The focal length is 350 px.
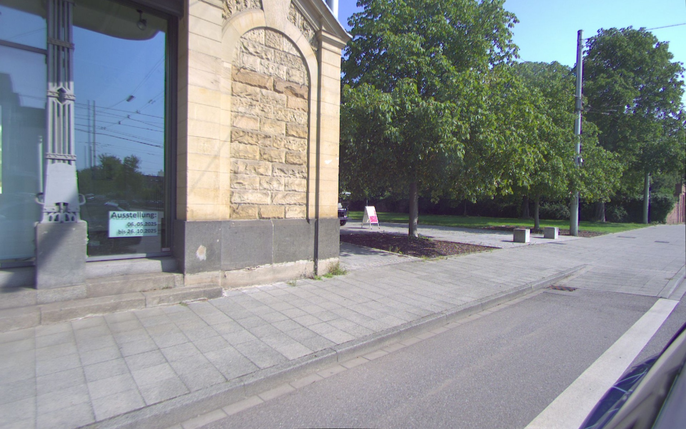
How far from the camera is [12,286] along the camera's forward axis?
4.04 m

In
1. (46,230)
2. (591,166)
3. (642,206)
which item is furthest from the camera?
(642,206)

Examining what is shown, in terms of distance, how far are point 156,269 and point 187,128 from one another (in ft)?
6.52

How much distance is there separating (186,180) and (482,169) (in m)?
8.35

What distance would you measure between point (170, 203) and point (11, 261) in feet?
6.53

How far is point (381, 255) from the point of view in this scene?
906 centimetres

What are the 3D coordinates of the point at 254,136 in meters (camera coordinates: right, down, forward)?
(-1.37, -1.16, 5.80)

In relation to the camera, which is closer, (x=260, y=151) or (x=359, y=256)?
(x=260, y=151)

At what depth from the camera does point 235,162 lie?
18.5 ft

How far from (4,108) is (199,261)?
114 inches

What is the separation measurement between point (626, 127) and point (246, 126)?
1198 inches

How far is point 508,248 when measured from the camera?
36.3 ft

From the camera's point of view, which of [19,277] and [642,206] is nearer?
[19,277]

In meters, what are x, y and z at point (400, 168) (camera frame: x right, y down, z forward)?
(1.81, -1.19, 10.37)

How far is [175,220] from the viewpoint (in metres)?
5.48

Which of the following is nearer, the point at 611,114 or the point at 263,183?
the point at 263,183

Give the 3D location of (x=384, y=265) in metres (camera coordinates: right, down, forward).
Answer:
(1.01, 1.17, 7.85)

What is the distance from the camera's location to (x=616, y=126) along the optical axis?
25.9 m

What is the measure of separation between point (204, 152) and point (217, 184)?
48cm

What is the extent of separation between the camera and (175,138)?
215 inches

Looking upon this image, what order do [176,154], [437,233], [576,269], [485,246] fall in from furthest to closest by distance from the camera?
[437,233] > [485,246] > [576,269] > [176,154]

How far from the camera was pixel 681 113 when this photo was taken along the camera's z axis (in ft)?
83.7

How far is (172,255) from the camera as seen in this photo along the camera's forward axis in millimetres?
5444
